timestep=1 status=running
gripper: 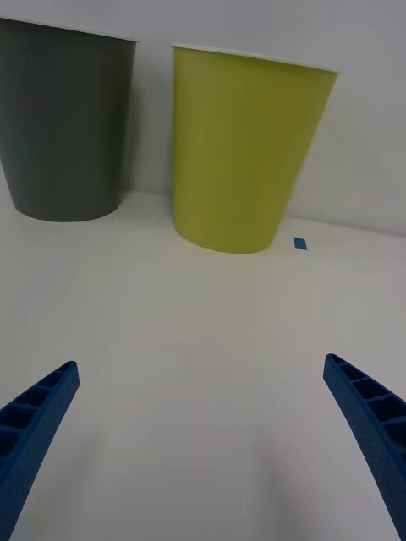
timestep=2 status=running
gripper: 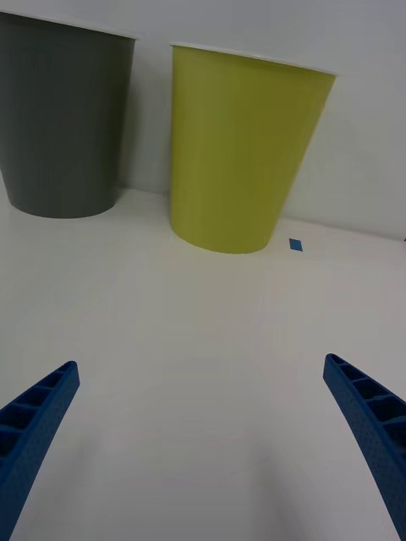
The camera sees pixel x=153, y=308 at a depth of 33.6 centimeters.
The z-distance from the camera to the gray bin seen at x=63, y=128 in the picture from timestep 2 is 39.9 centimeters.
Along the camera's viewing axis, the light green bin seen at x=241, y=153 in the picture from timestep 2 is 37.9 centimeters out.
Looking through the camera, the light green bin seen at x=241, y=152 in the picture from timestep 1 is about 37.9 centimeters away.
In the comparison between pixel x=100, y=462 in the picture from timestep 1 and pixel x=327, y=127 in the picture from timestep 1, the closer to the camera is pixel x=100, y=462 in the picture from timestep 1.
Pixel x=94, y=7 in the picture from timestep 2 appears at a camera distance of 46.5 centimeters.
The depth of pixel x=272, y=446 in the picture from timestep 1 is 23.1 centimeters.
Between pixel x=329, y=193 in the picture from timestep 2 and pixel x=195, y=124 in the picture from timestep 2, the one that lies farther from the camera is pixel x=329, y=193 in the picture from timestep 2.
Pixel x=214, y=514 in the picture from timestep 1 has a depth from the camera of 19.1 centimeters.
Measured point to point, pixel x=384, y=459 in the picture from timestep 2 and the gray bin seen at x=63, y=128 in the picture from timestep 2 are 43.8 centimeters apart.
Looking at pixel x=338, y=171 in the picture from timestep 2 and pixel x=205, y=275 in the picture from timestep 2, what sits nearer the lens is pixel x=205, y=275 in the picture from timestep 2.
